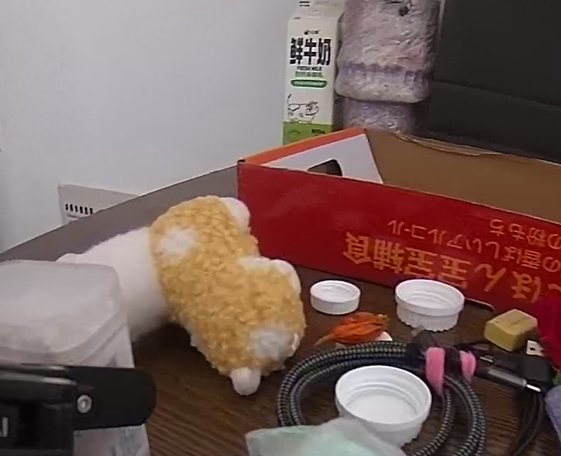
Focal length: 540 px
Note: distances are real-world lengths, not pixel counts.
Query: How far does pixel (35, 230) sit from pixel (24, 87)?
Result: About 423 millimeters, straight-line.
Query: Is pixel (160, 235) farther from the camera than pixel (351, 17)? Return a boolean.
Result: False
Query: Which is the far one, pixel (16, 294) or pixel (35, 230)?
Result: The more distant is pixel (35, 230).
Query: Camera distance of pixel (24, 87)?
Result: 1361 millimeters from the camera.
Query: Camera distance of pixel (26, 358)?
Result: Depth: 152 millimeters.
Query: Pixel (27, 361) is how far from the camera?
Result: The depth is 152 millimeters.
